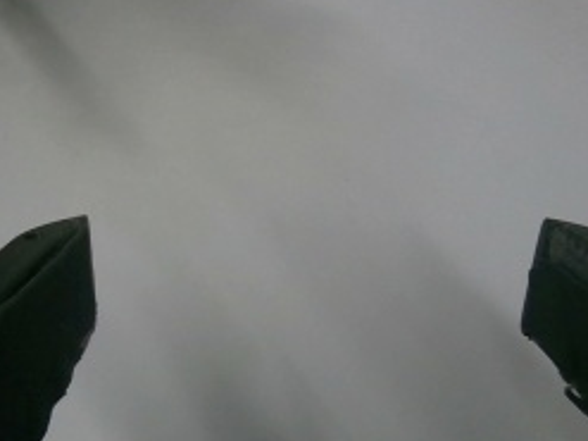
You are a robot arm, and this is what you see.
From the camera, pixel <393, 39> is more distant than pixel <510, 411> by nine centimetres.
The distance between the lens and pixel <420, 44> is twenty-five centimetres.
Of pixel <91, 72> and pixel <451, 275>, the more remote from the camera is pixel <91, 72>.
The distance between the lens and pixel <367, 368> is sixteen centimetres.
From the viewpoint of this photo, pixel <194, 56> is twenty-four centimetres away.
